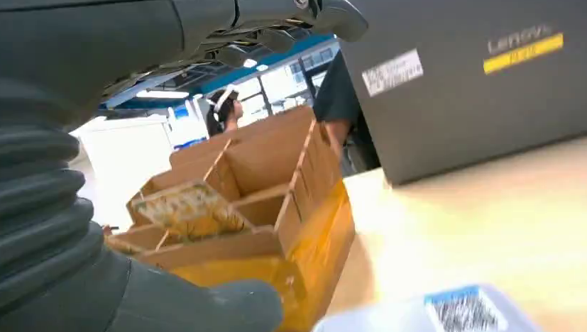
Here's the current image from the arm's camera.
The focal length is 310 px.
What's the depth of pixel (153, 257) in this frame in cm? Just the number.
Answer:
20.9
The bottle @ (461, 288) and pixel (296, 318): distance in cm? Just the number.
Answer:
bottle not visible
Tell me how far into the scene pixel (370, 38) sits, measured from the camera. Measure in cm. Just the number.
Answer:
34.9
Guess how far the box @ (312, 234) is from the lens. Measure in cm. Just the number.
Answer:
20.9
